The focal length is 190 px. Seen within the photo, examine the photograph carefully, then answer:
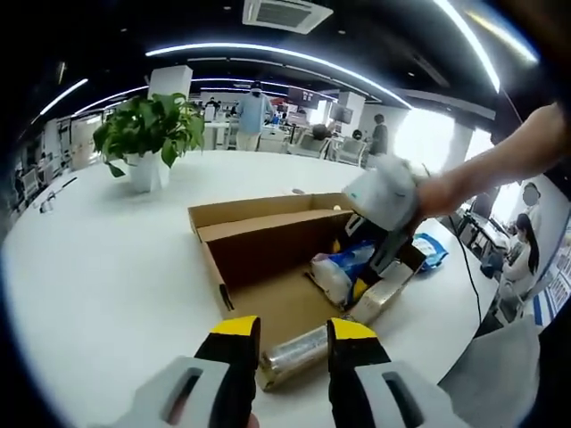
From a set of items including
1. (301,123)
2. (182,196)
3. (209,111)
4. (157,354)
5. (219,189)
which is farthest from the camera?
(209,111)

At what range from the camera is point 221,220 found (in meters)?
0.340

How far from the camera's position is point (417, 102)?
3.159 m

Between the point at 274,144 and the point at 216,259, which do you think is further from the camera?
the point at 274,144

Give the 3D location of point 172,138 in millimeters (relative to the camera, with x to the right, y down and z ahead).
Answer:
(-321, -247, 377)

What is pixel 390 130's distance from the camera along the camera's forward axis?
160.09 inches

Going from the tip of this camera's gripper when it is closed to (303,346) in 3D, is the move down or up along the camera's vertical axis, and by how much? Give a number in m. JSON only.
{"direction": "down", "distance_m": 0.070}

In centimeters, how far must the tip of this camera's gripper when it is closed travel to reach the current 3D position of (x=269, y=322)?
11.6

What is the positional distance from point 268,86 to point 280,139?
3.471 m

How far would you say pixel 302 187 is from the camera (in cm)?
62.7

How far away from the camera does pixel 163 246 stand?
282 millimetres

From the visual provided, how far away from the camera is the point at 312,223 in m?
0.280

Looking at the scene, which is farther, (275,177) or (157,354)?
(275,177)

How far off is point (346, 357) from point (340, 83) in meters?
5.515

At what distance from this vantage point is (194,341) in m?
0.171

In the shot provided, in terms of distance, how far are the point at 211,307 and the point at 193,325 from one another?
0.037 meters

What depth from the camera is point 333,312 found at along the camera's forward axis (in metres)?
0.245

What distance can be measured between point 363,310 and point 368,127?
18.603 ft

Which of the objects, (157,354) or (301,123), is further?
(301,123)

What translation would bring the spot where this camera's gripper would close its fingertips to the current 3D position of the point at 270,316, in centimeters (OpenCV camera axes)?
(-2.7, 5.9, 10.1)

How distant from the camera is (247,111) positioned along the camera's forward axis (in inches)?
83.38

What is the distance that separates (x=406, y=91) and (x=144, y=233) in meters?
5.311

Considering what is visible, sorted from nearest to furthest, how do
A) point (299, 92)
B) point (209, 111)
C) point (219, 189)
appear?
point (219, 189)
point (299, 92)
point (209, 111)

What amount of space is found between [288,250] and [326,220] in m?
0.076

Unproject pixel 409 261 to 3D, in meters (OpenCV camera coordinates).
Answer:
(0.199, 0.052, 0.280)

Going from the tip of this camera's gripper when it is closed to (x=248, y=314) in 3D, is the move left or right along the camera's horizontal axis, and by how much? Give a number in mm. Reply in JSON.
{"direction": "left", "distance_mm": 55}

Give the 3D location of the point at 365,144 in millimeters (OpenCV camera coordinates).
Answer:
(1185, -1457, 2725)
